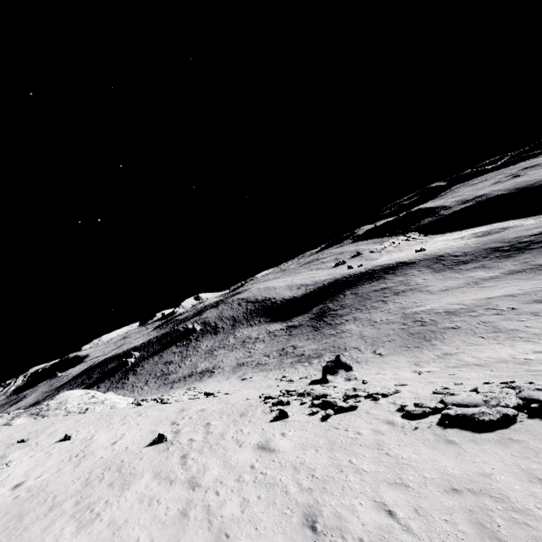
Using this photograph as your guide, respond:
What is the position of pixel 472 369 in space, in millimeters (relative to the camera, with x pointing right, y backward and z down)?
(14452, -19391, 7059)

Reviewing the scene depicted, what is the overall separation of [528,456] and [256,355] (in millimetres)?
52526

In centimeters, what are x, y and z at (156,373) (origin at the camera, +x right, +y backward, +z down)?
(-3178, -7506, 2827)

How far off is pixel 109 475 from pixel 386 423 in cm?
1248

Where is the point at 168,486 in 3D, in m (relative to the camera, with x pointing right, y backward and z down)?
(-3.92, -10.33, 8.21)

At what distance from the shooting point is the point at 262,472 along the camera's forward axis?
10.1 meters

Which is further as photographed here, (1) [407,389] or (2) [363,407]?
(1) [407,389]

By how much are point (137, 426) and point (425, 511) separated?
58.0 feet

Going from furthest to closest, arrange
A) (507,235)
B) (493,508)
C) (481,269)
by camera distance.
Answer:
(507,235)
(481,269)
(493,508)

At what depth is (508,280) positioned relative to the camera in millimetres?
40406

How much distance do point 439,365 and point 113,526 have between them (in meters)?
23.6

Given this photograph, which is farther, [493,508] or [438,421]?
[438,421]

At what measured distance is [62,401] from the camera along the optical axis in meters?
27.3

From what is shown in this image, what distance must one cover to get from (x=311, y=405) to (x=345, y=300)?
51.2m

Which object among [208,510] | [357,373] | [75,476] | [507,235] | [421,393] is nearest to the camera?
[208,510]

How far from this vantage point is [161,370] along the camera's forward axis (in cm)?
7562

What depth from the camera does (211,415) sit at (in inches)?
710

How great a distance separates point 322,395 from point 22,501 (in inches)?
599

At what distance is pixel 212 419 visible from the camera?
17.1m

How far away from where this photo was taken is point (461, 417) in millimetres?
10805

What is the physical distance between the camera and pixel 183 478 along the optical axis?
10.7 metres

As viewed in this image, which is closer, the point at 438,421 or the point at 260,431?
the point at 438,421

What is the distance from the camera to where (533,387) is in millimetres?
11719
